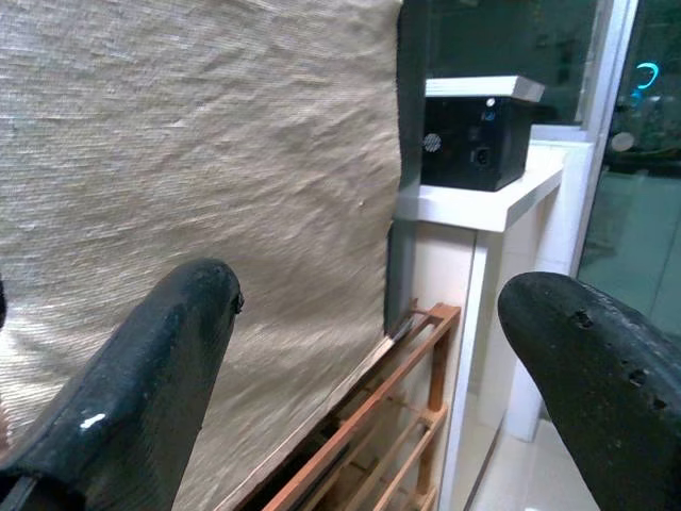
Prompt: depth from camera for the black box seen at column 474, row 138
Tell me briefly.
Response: Roughly 62.9 cm.

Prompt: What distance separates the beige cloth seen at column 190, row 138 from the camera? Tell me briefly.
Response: 21.1 cm, roughly.

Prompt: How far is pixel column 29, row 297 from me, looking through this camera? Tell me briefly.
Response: That's 18.1 cm.

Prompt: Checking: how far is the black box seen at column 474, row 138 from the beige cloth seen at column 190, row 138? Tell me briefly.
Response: Close to 50.7 cm.

